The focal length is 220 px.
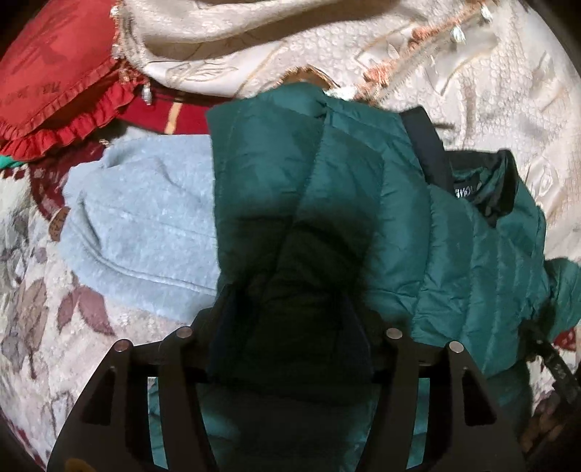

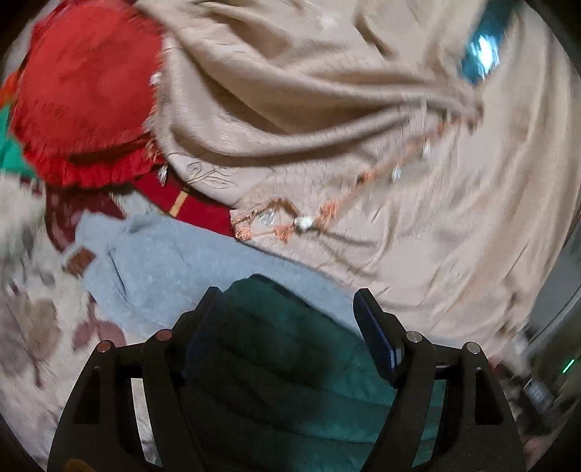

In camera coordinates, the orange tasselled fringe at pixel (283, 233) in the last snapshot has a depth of 12.6 inches.
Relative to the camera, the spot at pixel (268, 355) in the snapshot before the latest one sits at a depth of 3.7 inches.
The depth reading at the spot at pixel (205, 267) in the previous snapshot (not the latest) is 6.3 inches.
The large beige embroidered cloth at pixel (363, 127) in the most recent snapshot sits 11.8 inches from the camera.
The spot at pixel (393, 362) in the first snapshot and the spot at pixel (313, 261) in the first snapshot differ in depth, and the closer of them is the spot at pixel (393, 362) in the first snapshot.
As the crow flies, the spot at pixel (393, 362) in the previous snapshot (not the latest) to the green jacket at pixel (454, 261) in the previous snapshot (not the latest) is 3.9 inches.
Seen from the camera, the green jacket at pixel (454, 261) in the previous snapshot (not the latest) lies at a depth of 4.7 inches.
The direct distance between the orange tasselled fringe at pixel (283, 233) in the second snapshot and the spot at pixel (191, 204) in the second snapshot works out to 5.9 inches.
